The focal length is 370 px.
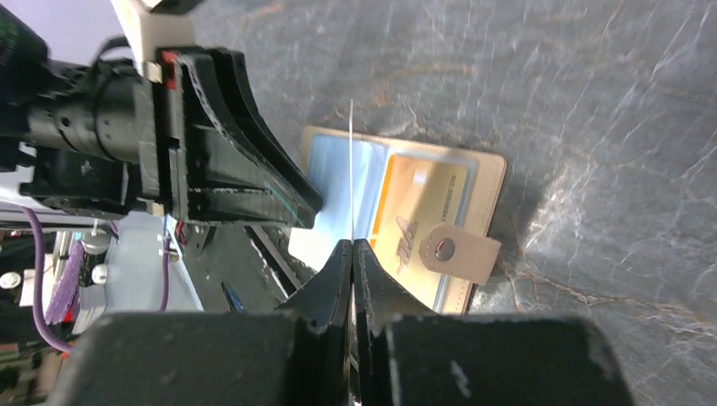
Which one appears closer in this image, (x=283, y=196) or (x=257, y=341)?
(x=257, y=341)

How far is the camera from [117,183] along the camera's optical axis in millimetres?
379

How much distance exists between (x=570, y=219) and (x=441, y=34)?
13.0 cm

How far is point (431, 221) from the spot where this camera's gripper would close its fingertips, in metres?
0.066

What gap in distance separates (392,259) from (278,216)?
0.260ft

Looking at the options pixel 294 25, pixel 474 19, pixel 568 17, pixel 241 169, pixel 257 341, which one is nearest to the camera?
pixel 257 341

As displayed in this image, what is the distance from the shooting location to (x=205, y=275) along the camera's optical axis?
1.318 feet

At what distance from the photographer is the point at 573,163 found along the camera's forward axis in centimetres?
15.9

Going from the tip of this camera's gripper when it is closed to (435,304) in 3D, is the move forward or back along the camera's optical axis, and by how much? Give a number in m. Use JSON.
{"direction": "forward", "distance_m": 0.044}

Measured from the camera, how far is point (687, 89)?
0.135 metres

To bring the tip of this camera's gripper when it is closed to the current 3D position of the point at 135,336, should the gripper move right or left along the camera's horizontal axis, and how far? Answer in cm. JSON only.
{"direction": "left", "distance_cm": 1.8}

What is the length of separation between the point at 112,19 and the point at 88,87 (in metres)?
0.484

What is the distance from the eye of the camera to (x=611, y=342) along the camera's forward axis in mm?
143

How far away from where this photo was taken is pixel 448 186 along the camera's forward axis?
195 millimetres

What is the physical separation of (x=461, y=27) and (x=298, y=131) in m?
0.155

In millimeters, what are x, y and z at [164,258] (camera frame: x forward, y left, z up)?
(488, 258, -72)

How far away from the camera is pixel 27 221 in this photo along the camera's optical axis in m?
0.612

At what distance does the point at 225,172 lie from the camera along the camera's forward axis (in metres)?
0.225

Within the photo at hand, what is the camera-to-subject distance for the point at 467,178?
192mm

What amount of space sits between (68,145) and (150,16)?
4.00 inches

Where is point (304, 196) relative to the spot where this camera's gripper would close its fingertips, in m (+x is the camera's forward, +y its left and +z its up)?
(0.102, 0.035, 0.022)

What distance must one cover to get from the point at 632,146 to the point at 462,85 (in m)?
0.089

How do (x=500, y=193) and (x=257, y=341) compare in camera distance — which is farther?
(x=500, y=193)

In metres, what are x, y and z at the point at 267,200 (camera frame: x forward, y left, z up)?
(0.233, 0.057, 0.003)

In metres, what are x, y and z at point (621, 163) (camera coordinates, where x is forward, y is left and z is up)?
(0.147, -0.107, 0.017)

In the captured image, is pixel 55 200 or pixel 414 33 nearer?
pixel 414 33

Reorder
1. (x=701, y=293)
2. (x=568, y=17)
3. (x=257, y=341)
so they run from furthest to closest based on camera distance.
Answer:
(x=568, y=17), (x=701, y=293), (x=257, y=341)
